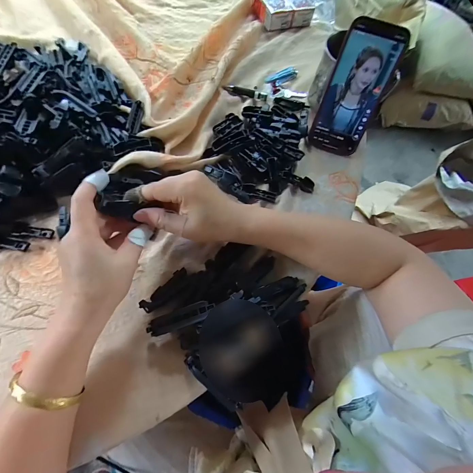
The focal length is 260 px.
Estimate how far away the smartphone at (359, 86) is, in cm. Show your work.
Opposite edges: (386, 22), (322, 150)
Physical size parallel to the image plane ≈ 19.8 cm
Size in pixels = sqrt((386 - 322)^2 + (150 - 22)^2) = 143 px
Depth = focal length * physical size / size in pixels = 260 * 19.8 / 143 = 36.0 cm
